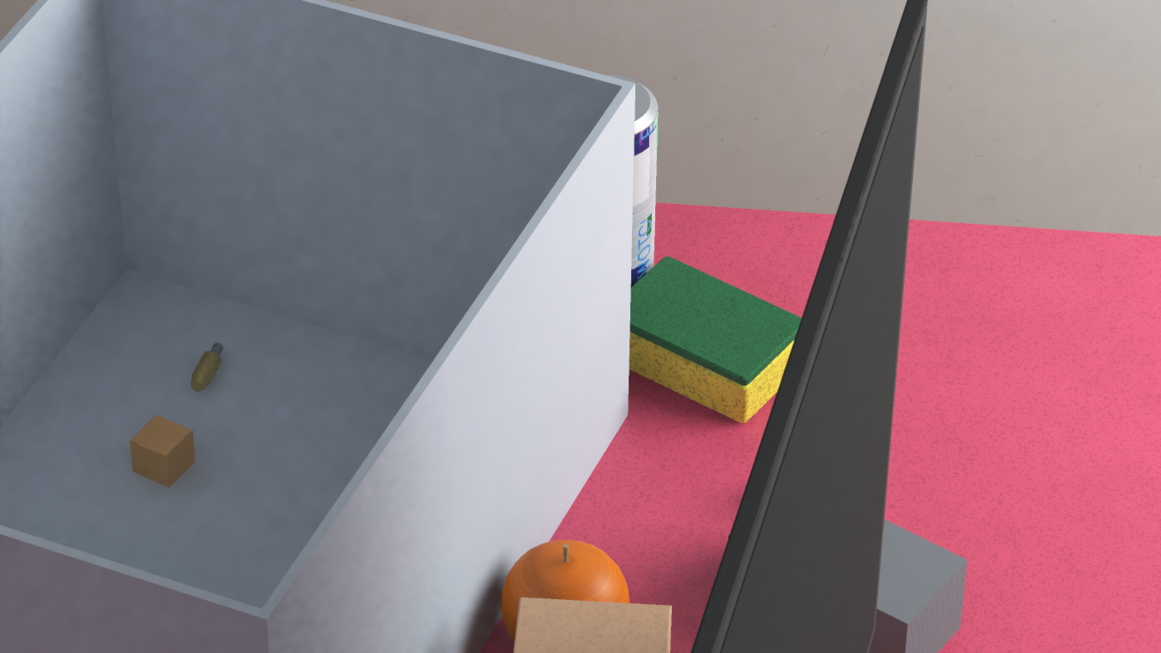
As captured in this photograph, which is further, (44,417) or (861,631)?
(44,417)

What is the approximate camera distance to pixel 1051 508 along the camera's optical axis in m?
1.990

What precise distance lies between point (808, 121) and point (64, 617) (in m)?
0.895

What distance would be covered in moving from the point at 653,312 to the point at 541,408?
172 mm

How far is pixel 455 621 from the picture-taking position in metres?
1.860

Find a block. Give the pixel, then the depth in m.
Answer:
(162,451), 1.979 m

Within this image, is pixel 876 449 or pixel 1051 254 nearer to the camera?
pixel 876 449

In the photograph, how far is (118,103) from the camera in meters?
2.044

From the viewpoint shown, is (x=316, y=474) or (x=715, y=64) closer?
(x=316, y=474)

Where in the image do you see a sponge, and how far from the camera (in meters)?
(708,339), 2.036 meters

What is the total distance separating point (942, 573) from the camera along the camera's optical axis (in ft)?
6.191

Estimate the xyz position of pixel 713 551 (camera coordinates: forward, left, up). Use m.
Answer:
(1.965, -0.067, -0.114)

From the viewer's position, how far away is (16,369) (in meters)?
2.025

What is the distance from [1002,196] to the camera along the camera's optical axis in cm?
247.4

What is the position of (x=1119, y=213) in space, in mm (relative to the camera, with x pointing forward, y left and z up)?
(2474, -343, 72)

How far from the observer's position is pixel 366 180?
2.005 meters

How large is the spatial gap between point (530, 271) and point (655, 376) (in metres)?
0.247

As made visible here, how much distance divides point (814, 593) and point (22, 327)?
61.5 cm

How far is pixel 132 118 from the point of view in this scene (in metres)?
2.046
